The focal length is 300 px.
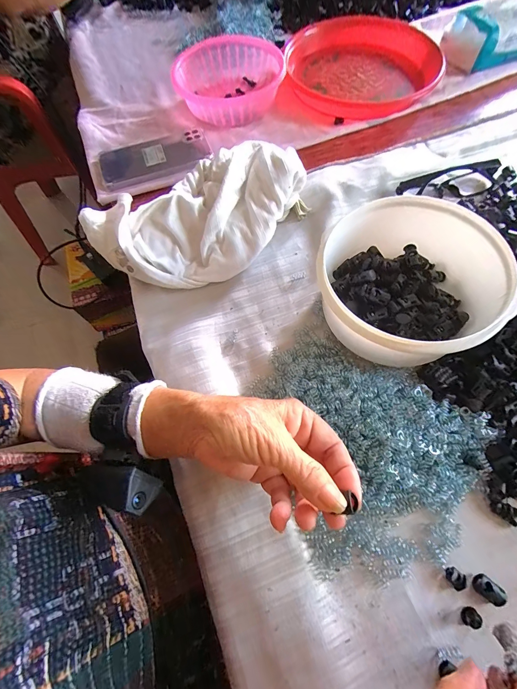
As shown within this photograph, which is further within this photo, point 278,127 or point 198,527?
point 278,127

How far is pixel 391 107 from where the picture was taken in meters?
0.477

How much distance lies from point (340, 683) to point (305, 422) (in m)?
0.187

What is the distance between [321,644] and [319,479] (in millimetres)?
142

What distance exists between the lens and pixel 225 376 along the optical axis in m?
0.318

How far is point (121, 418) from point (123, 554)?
137 millimetres

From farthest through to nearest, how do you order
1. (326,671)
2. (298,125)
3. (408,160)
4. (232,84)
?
(232,84) → (298,125) → (408,160) → (326,671)

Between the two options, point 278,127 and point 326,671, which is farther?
point 278,127

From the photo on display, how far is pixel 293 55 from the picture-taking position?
555mm

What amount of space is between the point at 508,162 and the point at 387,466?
45.0cm

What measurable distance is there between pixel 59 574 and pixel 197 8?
1.290 metres

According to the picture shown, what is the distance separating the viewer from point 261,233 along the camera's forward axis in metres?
0.355

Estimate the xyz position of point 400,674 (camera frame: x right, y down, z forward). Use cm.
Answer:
(10.5, 24.3, 22.3)

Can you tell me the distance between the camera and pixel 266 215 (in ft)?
1.149

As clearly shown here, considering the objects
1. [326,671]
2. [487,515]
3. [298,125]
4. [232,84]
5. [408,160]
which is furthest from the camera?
[232,84]

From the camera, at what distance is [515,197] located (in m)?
0.373

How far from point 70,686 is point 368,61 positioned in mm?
862

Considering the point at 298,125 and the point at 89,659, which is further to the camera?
the point at 298,125

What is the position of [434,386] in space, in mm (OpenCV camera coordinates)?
(168, 40, 288)

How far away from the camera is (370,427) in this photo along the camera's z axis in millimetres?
267

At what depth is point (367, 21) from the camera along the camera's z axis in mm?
590

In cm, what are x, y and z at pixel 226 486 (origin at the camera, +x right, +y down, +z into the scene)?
(-2.9, 12.9, 27.3)

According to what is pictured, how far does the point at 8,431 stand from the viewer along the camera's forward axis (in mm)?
244
